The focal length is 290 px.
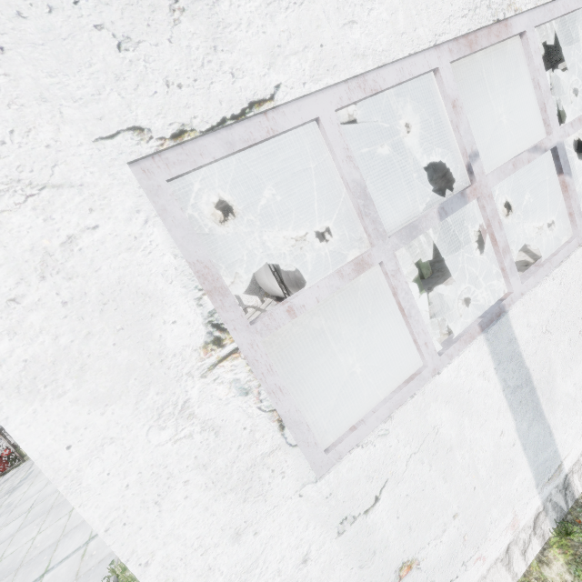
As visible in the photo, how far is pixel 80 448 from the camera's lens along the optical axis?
1612 millimetres

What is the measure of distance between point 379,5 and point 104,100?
2129mm

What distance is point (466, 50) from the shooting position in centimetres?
260

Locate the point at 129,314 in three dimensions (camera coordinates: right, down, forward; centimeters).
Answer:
(-93, 13, 167)

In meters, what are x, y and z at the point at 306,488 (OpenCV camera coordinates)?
(0.11, 1.46, 2.14)

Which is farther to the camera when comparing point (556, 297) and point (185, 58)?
point (556, 297)

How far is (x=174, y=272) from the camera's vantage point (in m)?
1.75

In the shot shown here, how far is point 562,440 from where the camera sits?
336cm

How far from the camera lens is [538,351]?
3121 millimetres

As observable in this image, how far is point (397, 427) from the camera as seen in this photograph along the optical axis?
8.02 ft

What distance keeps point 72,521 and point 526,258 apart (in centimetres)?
1523

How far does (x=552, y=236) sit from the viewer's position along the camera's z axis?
9.40 m

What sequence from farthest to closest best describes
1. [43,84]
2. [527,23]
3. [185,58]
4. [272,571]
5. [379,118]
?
[379,118]
[527,23]
[272,571]
[185,58]
[43,84]

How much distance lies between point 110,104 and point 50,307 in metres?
1.15

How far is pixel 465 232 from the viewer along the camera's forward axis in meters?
13.7

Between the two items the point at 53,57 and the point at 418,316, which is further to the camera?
the point at 418,316

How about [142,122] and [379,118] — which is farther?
[379,118]

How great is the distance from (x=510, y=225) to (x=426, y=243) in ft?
12.4

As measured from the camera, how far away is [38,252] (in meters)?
1.51

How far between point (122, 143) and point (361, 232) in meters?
1.74

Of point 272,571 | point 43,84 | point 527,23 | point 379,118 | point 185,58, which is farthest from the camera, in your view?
point 379,118

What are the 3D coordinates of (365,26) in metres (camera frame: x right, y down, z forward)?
(0.55, -1.97, 2.17)

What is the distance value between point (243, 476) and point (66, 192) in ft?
6.62
